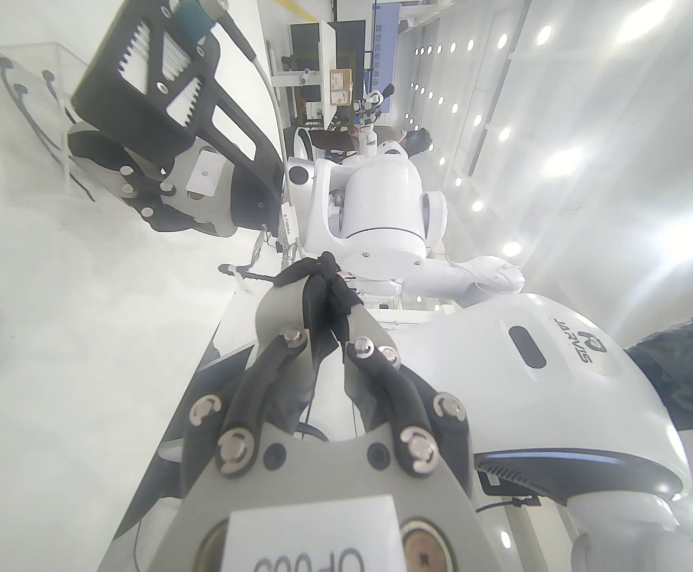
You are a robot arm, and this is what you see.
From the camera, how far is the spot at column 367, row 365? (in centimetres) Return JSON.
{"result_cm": 8.4}
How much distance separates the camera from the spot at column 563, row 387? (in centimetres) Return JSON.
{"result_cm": 30.6}
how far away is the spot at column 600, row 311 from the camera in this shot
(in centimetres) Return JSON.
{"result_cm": 351.6}
